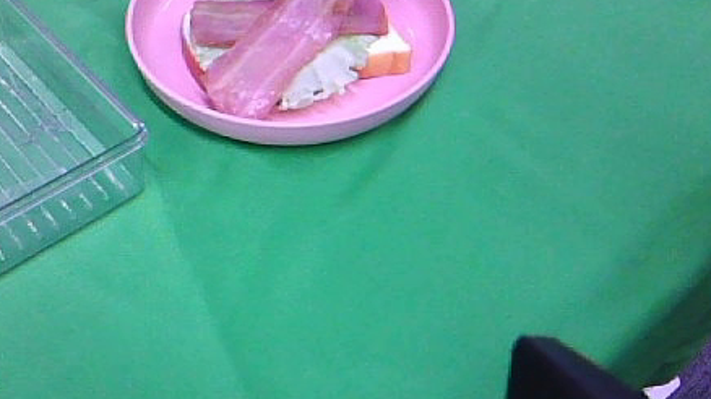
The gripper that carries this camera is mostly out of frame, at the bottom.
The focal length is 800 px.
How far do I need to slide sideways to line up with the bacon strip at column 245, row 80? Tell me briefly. About 0.6 cm to the right.
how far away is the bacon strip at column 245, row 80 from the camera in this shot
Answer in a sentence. Its depth is about 48.6 cm.
